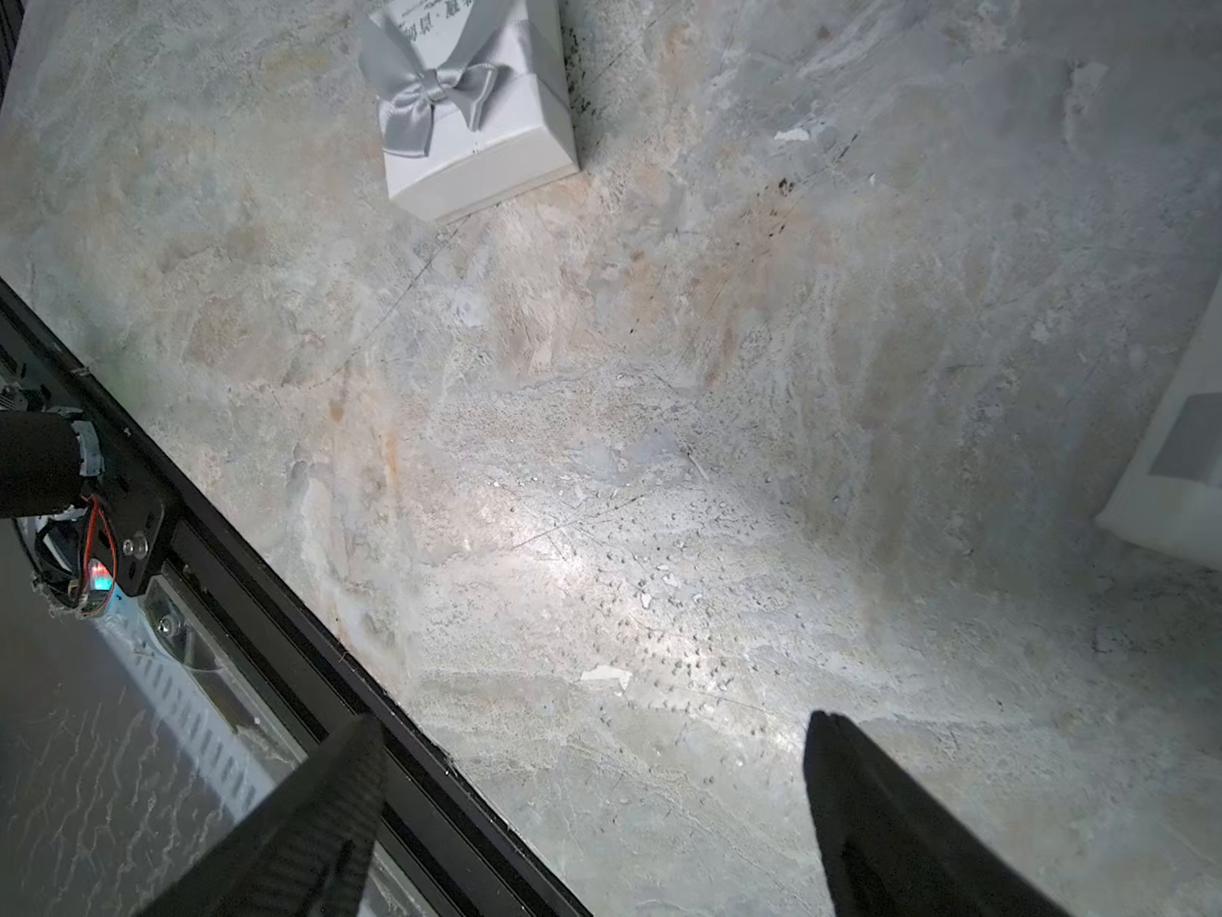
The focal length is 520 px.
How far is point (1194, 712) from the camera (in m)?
0.145
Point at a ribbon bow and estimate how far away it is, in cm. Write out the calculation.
Location: (415, 87)
Endpoints: (378, 92), (531, 62)
Size in pixels = sqrt((531 - 378)^2 + (92 - 62)^2) = 156 px
Actual size ≈ 6.6 cm
Depth = focal length * actual size / size in pixels = 520 * 6.6 / 156 = 22.0 cm
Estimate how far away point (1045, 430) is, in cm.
15.8
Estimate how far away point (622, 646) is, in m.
0.208
